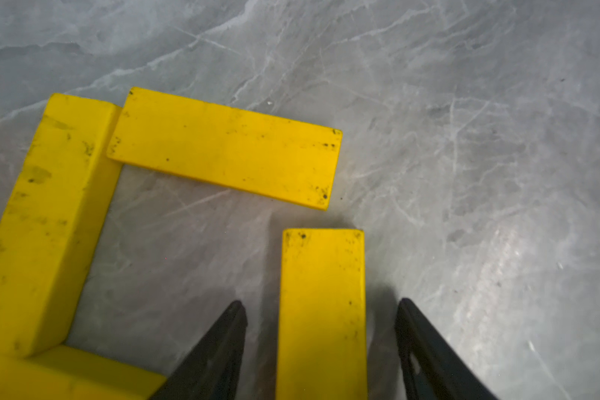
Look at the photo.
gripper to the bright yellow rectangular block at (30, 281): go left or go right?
left
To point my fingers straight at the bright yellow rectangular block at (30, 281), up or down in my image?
up
